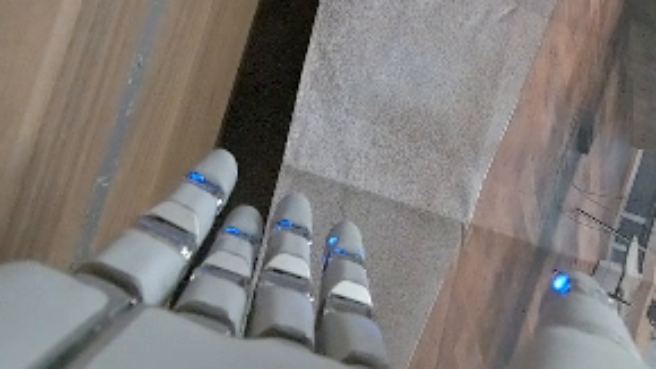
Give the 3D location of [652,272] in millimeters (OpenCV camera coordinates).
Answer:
(350, 88, 501)

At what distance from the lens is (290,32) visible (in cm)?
52.7

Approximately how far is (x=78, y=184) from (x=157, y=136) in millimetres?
96

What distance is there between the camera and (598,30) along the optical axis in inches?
20.48

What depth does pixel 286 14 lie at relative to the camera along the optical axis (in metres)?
0.53

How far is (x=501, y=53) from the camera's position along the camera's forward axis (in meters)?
0.51

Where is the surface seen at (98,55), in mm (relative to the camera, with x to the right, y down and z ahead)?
(-101, -52, 240)

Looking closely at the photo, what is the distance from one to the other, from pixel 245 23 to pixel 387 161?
0.18m

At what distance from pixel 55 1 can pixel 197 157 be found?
0.871ft

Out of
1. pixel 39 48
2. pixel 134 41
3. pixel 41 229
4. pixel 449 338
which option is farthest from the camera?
pixel 449 338

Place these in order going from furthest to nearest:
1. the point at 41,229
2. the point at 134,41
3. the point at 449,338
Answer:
the point at 449,338 → the point at 134,41 → the point at 41,229

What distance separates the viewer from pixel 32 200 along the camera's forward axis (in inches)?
8.59

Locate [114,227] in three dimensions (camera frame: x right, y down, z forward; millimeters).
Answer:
(-126, 25, 314)

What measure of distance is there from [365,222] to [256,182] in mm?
117

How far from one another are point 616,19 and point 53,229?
0.55 metres

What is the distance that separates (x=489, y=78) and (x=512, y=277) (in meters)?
0.19

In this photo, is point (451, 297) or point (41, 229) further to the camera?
point (451, 297)

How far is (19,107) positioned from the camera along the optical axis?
0.19 m

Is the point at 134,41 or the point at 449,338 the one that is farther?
the point at 449,338

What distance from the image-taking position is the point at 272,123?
20.47 inches

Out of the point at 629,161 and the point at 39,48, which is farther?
the point at 629,161

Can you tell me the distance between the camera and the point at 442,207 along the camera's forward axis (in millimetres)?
495

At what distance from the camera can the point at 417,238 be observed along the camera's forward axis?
1.609 ft
